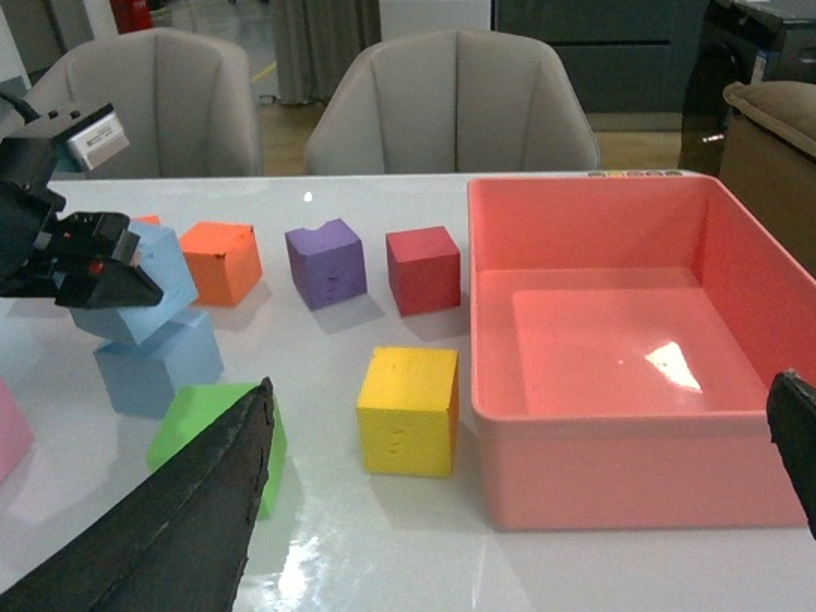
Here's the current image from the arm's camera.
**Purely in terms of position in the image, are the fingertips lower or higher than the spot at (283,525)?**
higher

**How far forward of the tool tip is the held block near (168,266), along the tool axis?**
about 11.2 inches

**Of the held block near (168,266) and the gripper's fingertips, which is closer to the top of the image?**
the held block near (168,266)

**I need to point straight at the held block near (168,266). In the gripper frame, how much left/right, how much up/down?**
left by 8.1 inches, down by 5.7 inches

